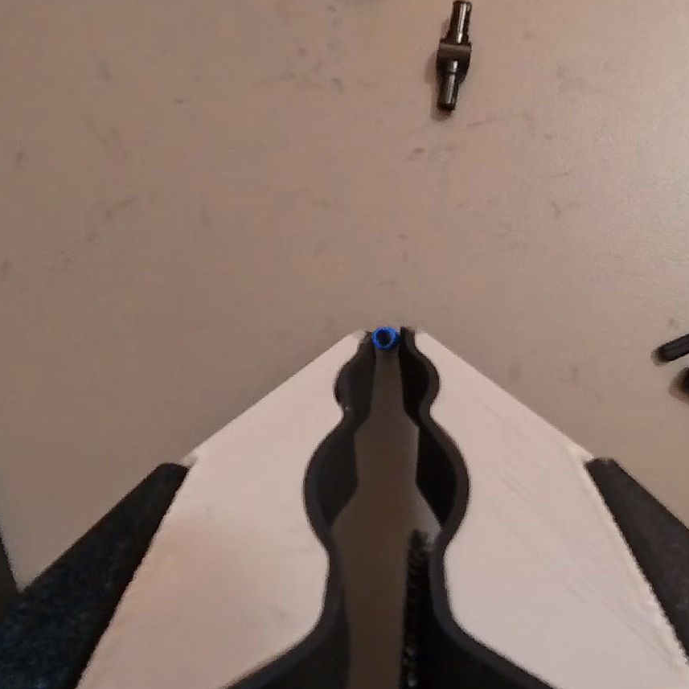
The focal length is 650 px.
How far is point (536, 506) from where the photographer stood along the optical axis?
83 millimetres

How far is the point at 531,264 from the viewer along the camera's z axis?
0.525 ft

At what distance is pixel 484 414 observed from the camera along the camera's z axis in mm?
104

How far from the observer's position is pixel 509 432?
9.9 centimetres

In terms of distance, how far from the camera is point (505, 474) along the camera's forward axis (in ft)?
0.295

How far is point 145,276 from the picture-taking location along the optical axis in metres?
0.175

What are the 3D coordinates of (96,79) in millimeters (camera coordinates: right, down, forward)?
(-62, -66, 180)

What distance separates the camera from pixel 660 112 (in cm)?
15.8

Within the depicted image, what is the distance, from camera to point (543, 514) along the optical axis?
82 mm

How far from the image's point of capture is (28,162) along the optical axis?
0.594ft
